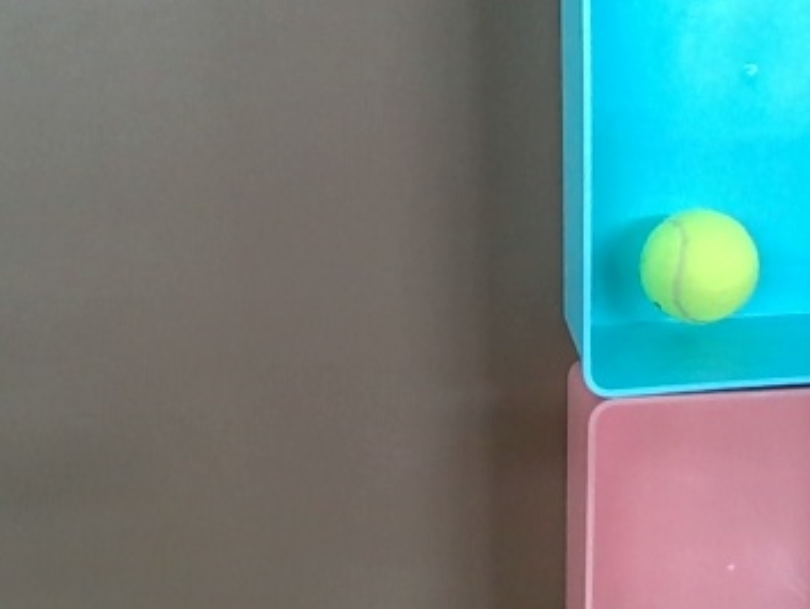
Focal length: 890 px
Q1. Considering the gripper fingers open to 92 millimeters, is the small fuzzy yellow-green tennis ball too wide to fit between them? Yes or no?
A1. No

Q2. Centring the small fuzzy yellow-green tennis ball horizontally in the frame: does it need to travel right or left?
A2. Left

